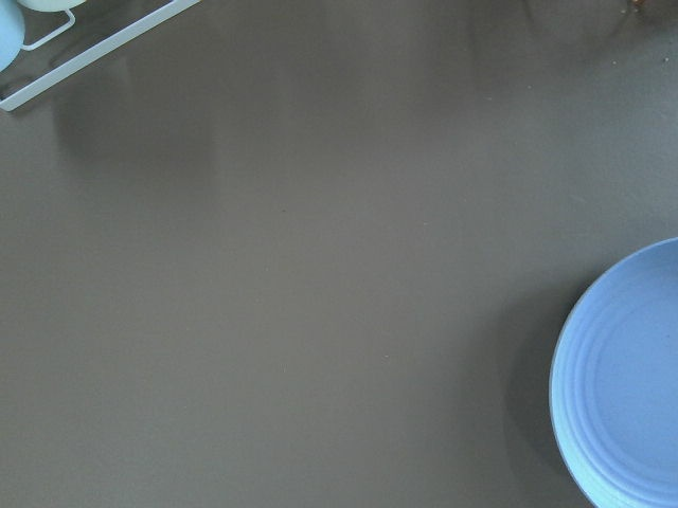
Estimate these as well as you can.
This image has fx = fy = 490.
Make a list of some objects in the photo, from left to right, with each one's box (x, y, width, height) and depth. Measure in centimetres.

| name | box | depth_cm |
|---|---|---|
| light blue cup | [0, 0, 25, 71] | 29.0 |
| white dish rack | [0, 0, 201, 111] | 37.5 |
| blue bowl | [550, 238, 128, 270] | 37.0 |

